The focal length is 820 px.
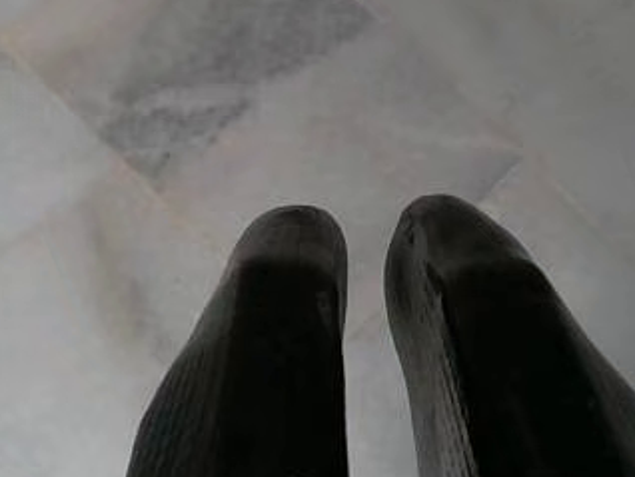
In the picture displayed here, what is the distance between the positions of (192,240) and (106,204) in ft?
0.292

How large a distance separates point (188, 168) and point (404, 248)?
26.37 inches

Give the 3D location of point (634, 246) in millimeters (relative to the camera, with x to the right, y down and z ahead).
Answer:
(269, 6, 700)

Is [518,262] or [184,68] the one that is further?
[184,68]

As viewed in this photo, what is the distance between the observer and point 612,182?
2.318 ft

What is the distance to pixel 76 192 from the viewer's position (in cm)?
75.6

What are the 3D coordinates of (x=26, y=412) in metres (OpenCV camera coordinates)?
(-0.261, 0.156, 0.741)

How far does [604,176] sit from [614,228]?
0.150 ft

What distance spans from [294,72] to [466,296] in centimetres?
69.3

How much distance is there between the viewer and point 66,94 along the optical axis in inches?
30.20

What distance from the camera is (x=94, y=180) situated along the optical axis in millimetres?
756

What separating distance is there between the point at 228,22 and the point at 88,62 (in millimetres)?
140

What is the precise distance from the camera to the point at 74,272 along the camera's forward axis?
749 mm

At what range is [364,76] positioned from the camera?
2.417ft

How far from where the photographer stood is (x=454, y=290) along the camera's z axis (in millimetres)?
71

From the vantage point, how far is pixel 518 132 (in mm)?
718

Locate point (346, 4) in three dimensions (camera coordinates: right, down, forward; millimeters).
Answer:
(27, -217, 747)

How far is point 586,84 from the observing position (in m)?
0.719

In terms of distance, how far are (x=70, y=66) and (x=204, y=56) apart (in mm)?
132

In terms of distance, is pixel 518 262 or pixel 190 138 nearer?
pixel 518 262
